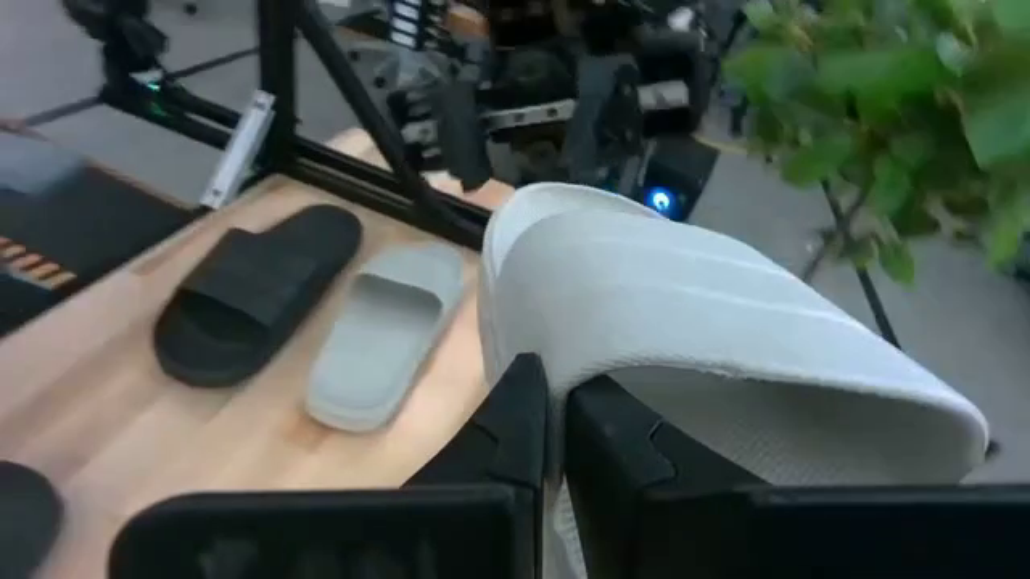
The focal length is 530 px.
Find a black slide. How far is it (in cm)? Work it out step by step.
Location: (248, 295)
Edges: (211, 252), (297, 326)
Apparent span = sqrt((297 - 211)^2 + (326 - 252)^2) = 113 px
Real span: about 10.4 cm
Distance from the camera = focal length * real span / apparent span = 530 * 10.4 / 113 = 48.8 cm
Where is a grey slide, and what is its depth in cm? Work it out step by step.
Location: (409, 288)
Edges: (341, 314), (427, 354)
Apparent span = sqrt((427 - 341)^2 + (354 - 314)^2) = 95 px
Real span: about 9.3 cm
Distance from the camera = focal length * real span / apparent span = 530 * 9.3 / 95 = 51.9 cm
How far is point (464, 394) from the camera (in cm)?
50.0
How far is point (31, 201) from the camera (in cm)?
55.9
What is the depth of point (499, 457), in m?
0.066
